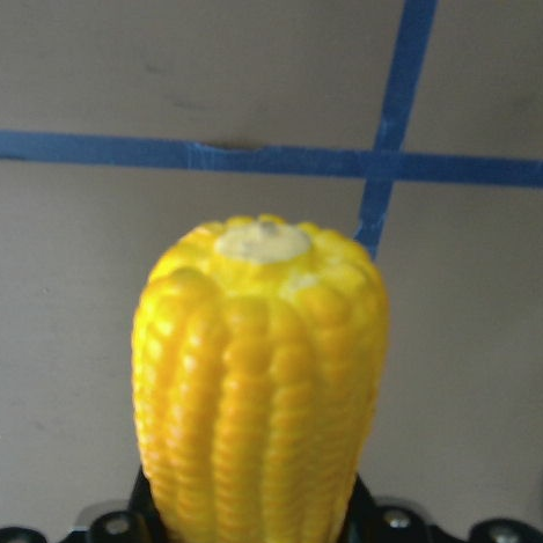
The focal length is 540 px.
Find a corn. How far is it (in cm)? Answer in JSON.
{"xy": [261, 321], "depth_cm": 9.4}
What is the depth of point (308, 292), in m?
0.097
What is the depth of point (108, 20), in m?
0.160
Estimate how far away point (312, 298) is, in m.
0.096
